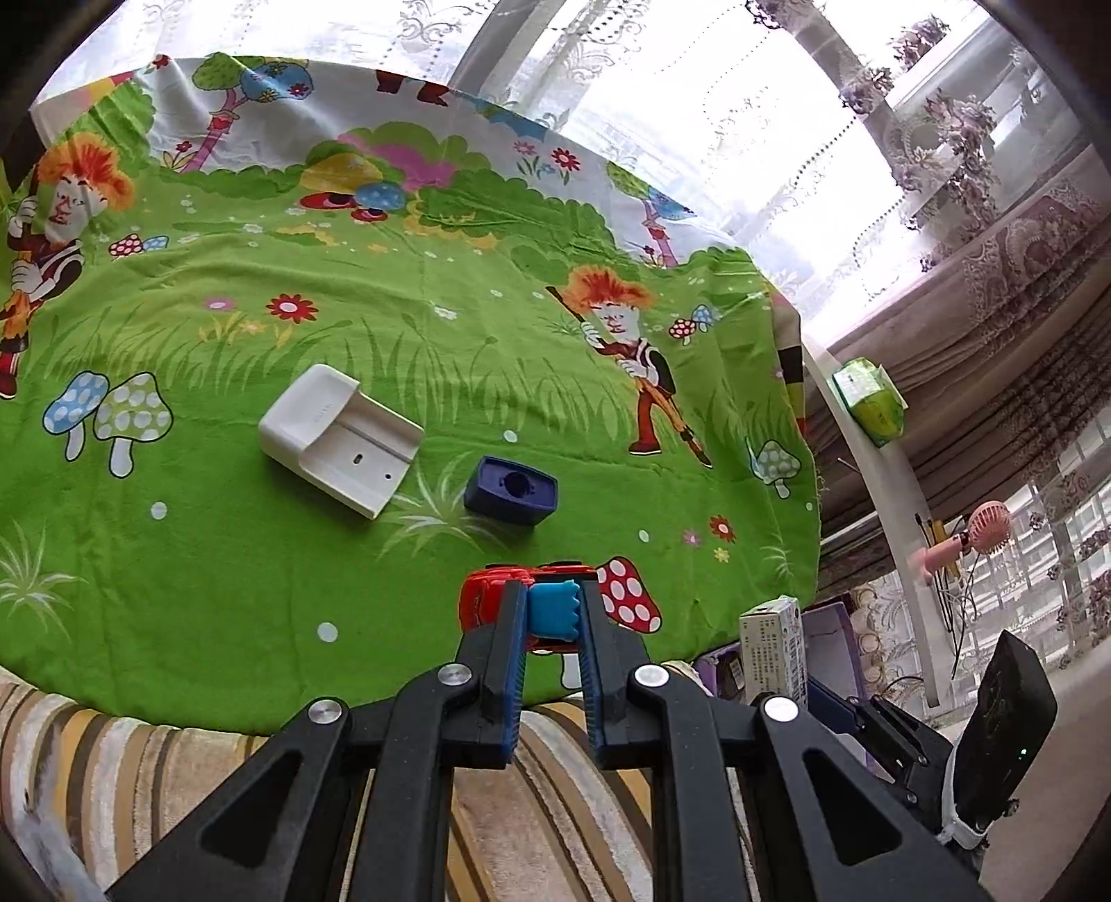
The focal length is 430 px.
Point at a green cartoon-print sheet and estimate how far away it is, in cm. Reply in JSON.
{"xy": [233, 227], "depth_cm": 25.2}
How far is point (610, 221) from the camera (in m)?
0.495
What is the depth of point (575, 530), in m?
0.285
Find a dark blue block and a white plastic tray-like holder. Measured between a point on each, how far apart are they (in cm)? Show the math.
Dark blue block: pixel (503, 490), depth ~ 24.2 cm
White plastic tray-like holder: pixel (345, 443), depth ~ 22.7 cm
Offset in the image plane ~ 9.6 cm
Depth offset = 24.2 - 22.7 = 1.5 cm
Straight-line distance = sqrt(offset in the image plane**2 + depth offset**2) = sqrt(9.6**2 + 1.5**2) = 9.7 cm
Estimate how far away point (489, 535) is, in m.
0.250
